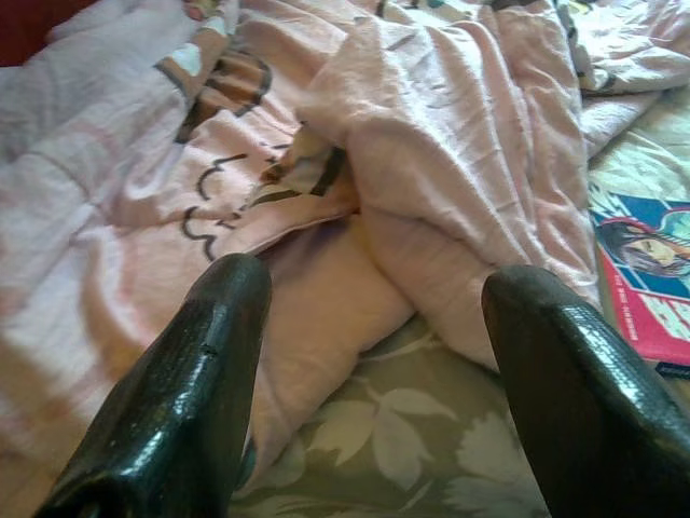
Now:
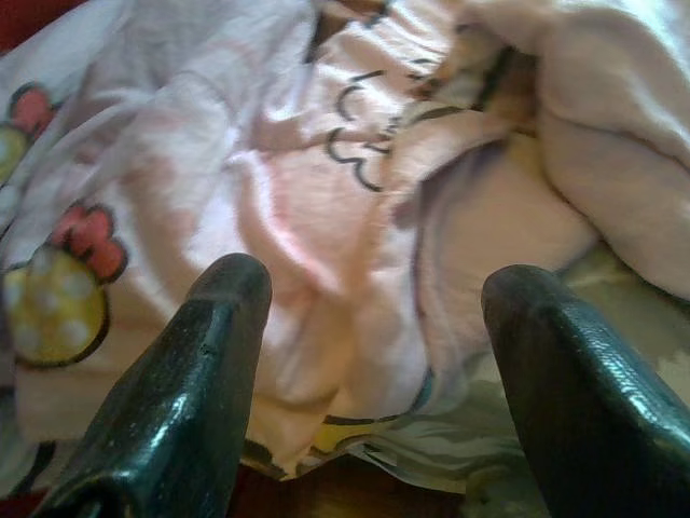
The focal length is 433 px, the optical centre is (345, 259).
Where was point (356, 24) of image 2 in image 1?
[226, 111]
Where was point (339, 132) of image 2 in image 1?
[194, 210]
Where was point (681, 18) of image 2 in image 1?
[467, 127]
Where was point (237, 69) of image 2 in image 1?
[97, 150]
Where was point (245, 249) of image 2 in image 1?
[82, 325]
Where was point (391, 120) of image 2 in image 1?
[244, 200]
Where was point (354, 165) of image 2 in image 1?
[204, 242]
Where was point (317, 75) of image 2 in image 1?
[184, 156]
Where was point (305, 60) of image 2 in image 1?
[176, 142]
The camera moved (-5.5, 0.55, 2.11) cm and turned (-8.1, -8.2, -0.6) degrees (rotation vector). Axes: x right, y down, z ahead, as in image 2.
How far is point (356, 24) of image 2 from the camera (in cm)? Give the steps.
Same point in image 1: (226, 111)
Lens distortion: small
Without the rotation = (226, 111) rotated by (8.1, 8.2, 0.6) degrees = (287, 43)
Shift in x = 287 - 356 = -69 px
Pixels from centre = 287 - 345 = -58 px
Depth = (focal length * move right - pixels from centre * move ahead) / shift = (433 * (-5.5) - (-58) * 2.11) / (-69) = (-2381.5 - (-122.38)) / (-69) = -2259.12 / (-69) = 32.7 cm
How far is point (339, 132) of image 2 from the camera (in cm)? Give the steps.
Same point in image 1: (194, 210)
Lens distortion: small
Without the rotation = (194, 210) rotated by (8.1, 8.2, 0.6) degrees = (259, 148)
Shift in x = 259 - 339 = -80 px
Pixels from centre = 259 - 345 = -86 px
Depth = (focal length * move right - pixels from centre * move ahead) / shift = (433 * (-5.5) - (-86) * 2.11) / (-80) = (-2381.5 - (-181.46)) / (-80) = -2200.04 / (-80) = 27.5 cm
